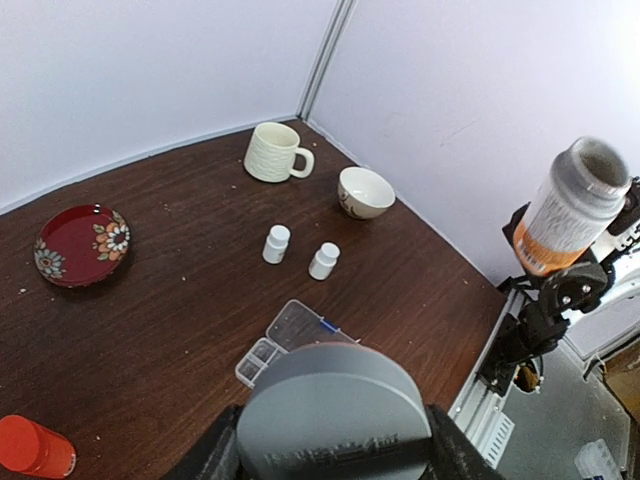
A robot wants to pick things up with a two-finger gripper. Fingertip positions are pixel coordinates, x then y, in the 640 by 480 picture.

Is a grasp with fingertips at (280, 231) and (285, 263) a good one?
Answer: Yes

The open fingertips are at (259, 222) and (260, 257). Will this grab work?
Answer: No

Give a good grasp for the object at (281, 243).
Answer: [[260, 241], [290, 252]]

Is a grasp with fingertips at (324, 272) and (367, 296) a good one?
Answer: No

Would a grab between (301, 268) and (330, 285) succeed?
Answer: No

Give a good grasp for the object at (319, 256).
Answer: [[308, 255], [337, 270]]

